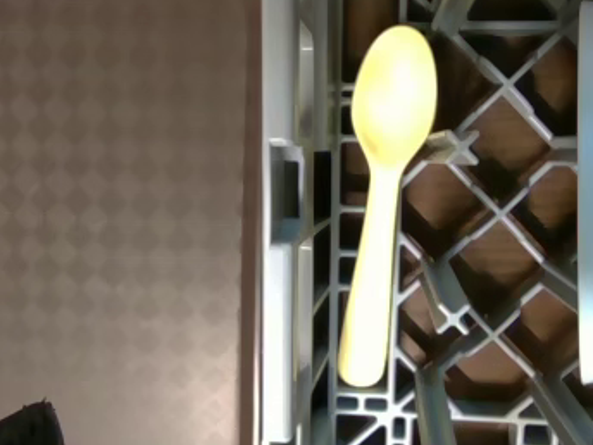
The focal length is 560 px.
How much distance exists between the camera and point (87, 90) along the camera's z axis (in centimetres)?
27.6

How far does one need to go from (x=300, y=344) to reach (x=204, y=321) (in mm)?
103

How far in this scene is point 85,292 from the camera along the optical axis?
28.9 centimetres

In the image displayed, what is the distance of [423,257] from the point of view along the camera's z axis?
241 millimetres

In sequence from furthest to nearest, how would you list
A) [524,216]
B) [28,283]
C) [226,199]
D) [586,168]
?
[28,283], [226,199], [524,216], [586,168]

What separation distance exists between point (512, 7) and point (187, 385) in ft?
0.764

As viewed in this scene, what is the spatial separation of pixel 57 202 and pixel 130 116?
0.190 ft

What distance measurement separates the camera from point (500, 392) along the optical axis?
10.25 inches

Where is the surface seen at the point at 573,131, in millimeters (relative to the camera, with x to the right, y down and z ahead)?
(122, -40, 241)

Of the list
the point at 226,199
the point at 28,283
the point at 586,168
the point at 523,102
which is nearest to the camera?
the point at 586,168

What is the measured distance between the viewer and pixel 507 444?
26.0 cm

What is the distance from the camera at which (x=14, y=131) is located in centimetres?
28.4

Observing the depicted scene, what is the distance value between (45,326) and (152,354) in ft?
0.193

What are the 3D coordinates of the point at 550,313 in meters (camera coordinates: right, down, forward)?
(0.118, 0.042, 0.252)

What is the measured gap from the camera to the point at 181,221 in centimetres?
27.6

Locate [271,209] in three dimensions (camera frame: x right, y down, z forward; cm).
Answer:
(-0.7, -0.4, 16.8)

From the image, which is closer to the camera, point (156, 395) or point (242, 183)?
point (242, 183)

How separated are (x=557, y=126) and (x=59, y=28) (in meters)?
0.235

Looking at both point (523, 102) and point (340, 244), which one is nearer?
point (523, 102)

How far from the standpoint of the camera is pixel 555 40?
0.225 meters

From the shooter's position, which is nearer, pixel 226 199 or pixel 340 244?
pixel 340 244

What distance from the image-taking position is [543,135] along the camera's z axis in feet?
0.761

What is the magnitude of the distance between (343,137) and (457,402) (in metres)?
0.136
